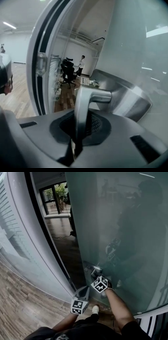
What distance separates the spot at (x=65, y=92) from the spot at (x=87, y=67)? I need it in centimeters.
438 cm
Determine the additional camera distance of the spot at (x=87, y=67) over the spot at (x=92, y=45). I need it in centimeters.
120 cm
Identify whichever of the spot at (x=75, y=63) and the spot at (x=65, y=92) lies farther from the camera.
The spot at (x=75, y=63)
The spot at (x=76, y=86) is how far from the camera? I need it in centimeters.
251 cm
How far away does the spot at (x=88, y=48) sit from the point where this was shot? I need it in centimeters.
458 cm
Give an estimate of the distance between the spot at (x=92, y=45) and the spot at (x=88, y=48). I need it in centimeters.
50 cm
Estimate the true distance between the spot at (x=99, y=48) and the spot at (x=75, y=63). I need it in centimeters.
300 cm
